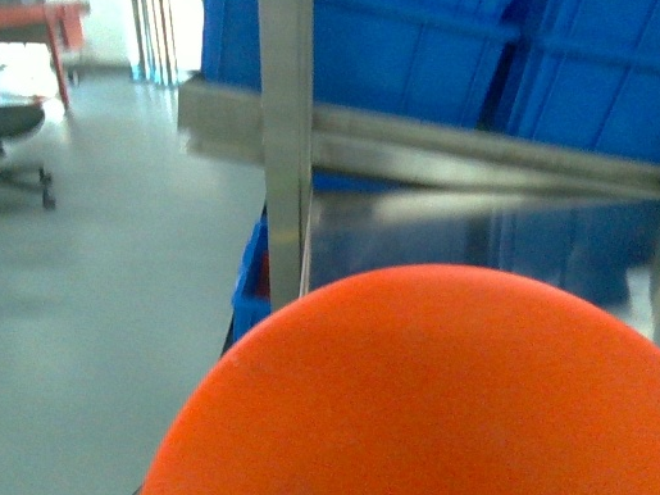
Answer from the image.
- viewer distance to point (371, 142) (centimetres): 74
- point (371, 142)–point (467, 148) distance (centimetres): 15
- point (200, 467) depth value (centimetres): 7
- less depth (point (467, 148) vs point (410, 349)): point (410, 349)
